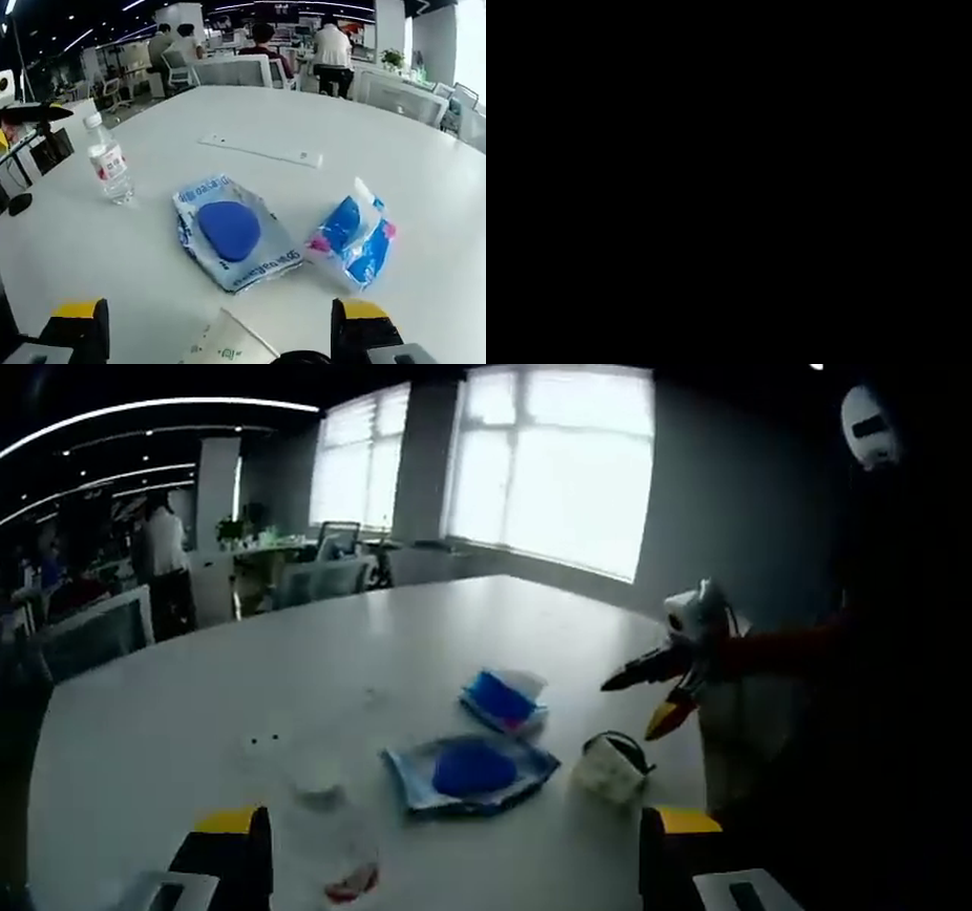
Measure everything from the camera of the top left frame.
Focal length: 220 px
1. I need to know which is nearer the camera, the blue pouch at <233, 234> or the tissue pack at <352, 243>. Answer in JSON.
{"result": "tissue pack"}
2. Set the gripper width for the blue pouch at <233, 234>: how wide is it (centimetres)? Answer in JSON.
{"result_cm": 7.7}
3. Estimate depth: the paper cup at <215, 360>. In centimetres, please. Answer in JSON.
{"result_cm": 14.0}
